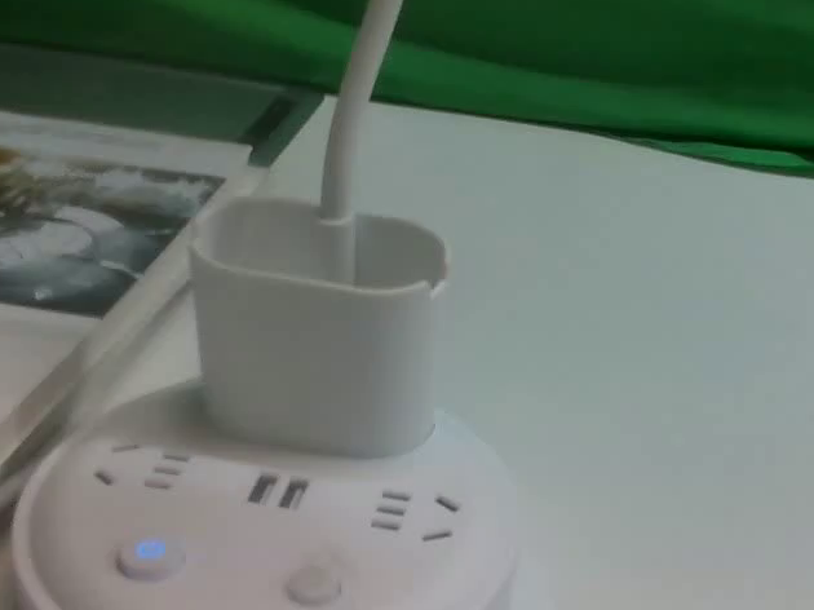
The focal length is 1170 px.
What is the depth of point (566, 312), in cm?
46.9
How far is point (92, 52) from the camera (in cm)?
64.4
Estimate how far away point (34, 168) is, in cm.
44.1
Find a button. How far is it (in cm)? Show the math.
Location: (151, 557)
Edges: (118, 559), (184, 559)
Span in the image = 184 - 118 = 66 px
Actual span ≈ 1.5 cm
Distance from the camera = focal length × actual span / span in the image = 1170 × 1.5 / 66 = 26.6 cm
